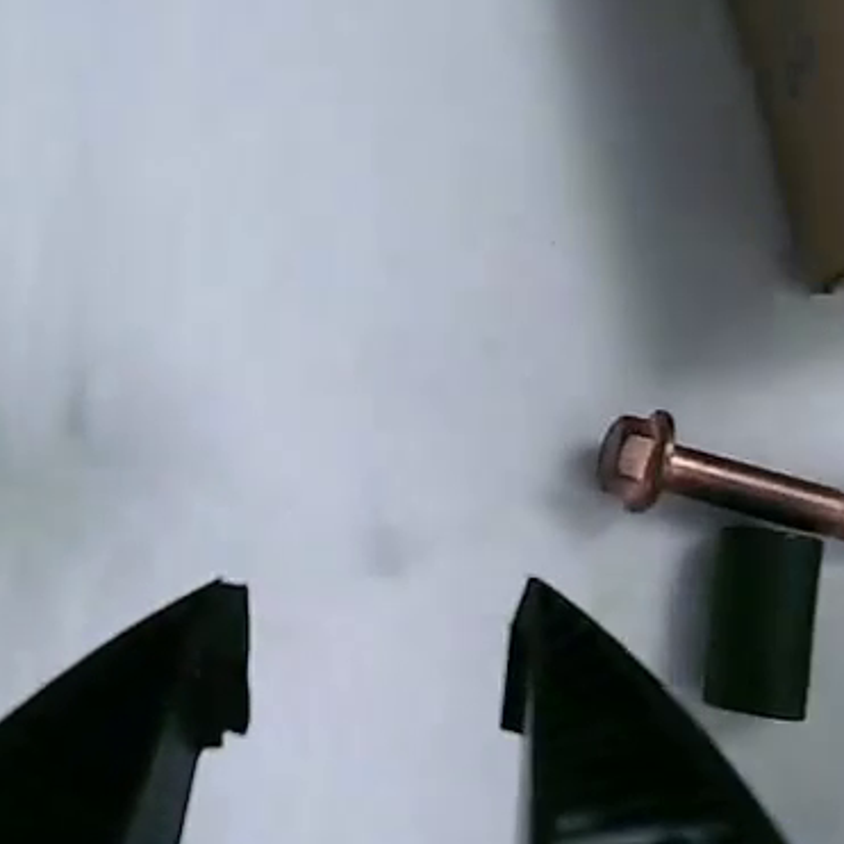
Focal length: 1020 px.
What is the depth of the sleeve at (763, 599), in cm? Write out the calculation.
True span ≈ 3.4 cm
Edges: (752, 714), (770, 529)
Apparent span = √((770 - 752)² + (714 - 529)²) = 186 px
Depth = focal length × true span / apparent span = 1020 × 3.4 / 186 = 18.6 cm
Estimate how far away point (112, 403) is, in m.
0.218
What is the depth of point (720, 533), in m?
0.200
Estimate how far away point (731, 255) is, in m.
0.213
